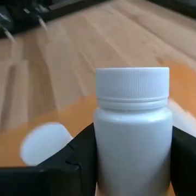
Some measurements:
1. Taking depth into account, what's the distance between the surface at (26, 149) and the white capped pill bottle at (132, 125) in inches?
3.0 in
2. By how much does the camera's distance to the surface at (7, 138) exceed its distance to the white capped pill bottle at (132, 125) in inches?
7.0 in
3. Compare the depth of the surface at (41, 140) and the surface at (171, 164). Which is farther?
the surface at (41, 140)
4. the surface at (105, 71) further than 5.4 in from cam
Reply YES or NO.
NO
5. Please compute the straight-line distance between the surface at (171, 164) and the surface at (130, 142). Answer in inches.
1.2 in
